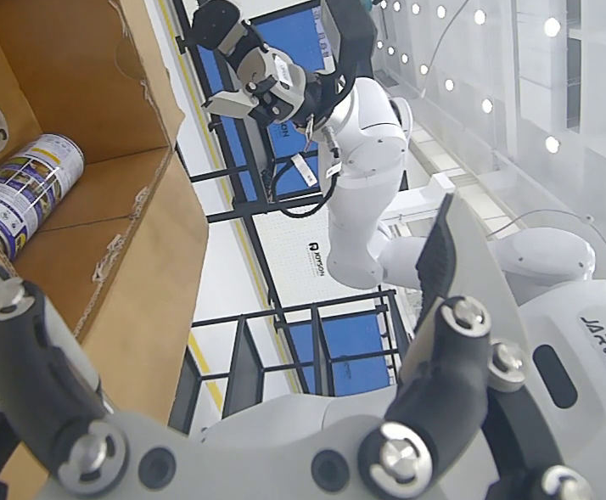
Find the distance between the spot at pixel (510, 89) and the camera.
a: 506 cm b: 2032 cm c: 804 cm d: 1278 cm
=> a: 506 cm
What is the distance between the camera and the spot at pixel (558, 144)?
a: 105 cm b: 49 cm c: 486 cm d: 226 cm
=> c: 486 cm
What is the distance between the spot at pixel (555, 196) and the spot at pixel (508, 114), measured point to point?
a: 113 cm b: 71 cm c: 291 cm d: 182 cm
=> a: 113 cm
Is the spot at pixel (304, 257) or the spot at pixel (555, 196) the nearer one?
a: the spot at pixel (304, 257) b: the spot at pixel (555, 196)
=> a: the spot at pixel (304, 257)
